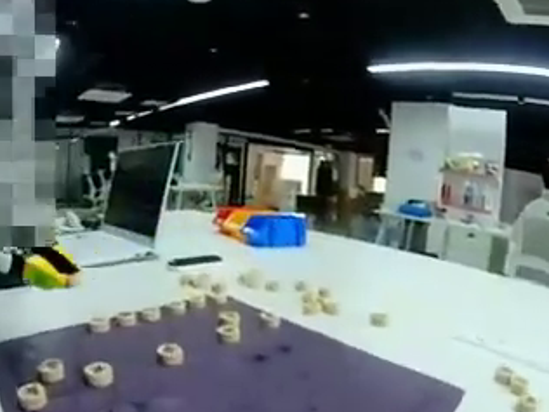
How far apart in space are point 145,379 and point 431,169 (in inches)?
198.06

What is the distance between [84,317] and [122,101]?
5.795 meters

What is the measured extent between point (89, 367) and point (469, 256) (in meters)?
3.196

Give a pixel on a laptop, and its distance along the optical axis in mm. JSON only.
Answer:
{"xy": [129, 206], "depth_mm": 895}

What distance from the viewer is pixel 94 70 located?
14.684ft

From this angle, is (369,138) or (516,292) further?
(369,138)

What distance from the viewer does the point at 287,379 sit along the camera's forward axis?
322mm

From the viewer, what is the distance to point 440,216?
3.486 meters

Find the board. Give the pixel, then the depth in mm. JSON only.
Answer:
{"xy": [98, 372], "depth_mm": 285}

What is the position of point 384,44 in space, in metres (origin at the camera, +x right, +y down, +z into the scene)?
(1.125, -1.757, 3.492)

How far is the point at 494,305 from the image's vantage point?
612 millimetres

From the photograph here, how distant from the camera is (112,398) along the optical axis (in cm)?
25.7

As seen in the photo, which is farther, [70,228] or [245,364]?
[70,228]

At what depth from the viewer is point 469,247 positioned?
286.4cm

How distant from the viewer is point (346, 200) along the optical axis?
5.295 m

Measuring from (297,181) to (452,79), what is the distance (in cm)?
272.9

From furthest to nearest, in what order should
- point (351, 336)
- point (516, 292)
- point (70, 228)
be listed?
point (70, 228) > point (516, 292) > point (351, 336)

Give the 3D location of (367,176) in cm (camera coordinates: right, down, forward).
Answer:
(138.6, -47.5, 540.2)

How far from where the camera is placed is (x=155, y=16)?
3274 mm
